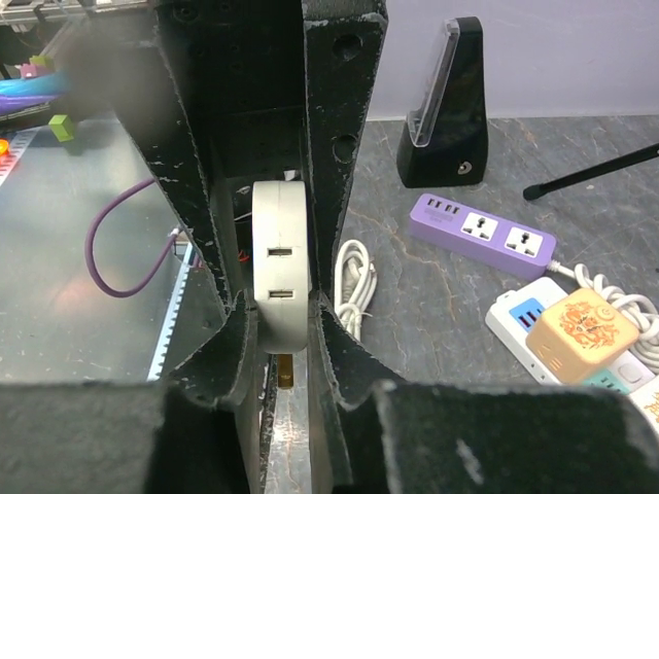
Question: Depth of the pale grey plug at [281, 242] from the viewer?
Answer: I'd estimate 134 millimeters.

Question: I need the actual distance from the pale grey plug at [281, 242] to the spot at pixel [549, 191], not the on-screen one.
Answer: I'd say 515 millimeters.

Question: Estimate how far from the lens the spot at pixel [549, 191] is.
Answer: About 561 millimeters from the camera.

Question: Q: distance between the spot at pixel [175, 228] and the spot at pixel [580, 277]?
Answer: I get 473 millimeters.

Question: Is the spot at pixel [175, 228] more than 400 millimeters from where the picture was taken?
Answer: Yep.

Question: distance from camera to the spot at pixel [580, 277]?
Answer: The spot at pixel [580, 277] sits about 485 millimeters away.

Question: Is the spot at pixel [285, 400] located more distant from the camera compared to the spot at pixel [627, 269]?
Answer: Nope.

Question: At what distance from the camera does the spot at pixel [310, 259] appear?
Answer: It's 160 millimeters away.

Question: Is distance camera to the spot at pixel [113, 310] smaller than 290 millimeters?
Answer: Nope.

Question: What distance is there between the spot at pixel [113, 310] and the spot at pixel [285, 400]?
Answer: My estimate is 235 millimeters.

